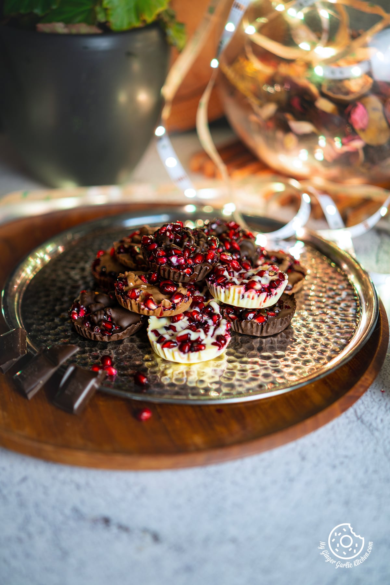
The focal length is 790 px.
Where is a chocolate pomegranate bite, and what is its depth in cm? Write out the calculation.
Pixel: (190, 333)
Endpoints: (150, 342), (230, 325)
Span in pixels = sqrt((230 - 150)**2 + (342 - 325)**2) = 82 px
True span ~ 5.0 cm
Depth = focal length * true span / span in pixels = 790 * 5.0 / 82 = 48.2 cm
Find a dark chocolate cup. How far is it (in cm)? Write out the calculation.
Pixel: (155, 311)
Endpoints: (119, 304), (188, 308)
Span in pixels = sqrt((188 - 119)**2 + (308 - 304)**2) = 69 px
True span ~ 4.3 cm
Depth = focal length * true span / span in pixels = 790 * 4.3 / 69 = 49.2 cm
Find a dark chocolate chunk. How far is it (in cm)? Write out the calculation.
Pixel: (42, 368)
Endpoints: (18, 389), (76, 345)
Span in pixels = sqrt((76 - 18)**2 + (389 - 345)**2) = 73 px
True span ~ 4.2 cm
Depth = focal length * true span / span in pixels = 790 * 4.2 / 73 = 45.5 cm
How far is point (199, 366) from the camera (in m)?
0.478
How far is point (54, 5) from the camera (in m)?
0.622
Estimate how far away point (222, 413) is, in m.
0.447
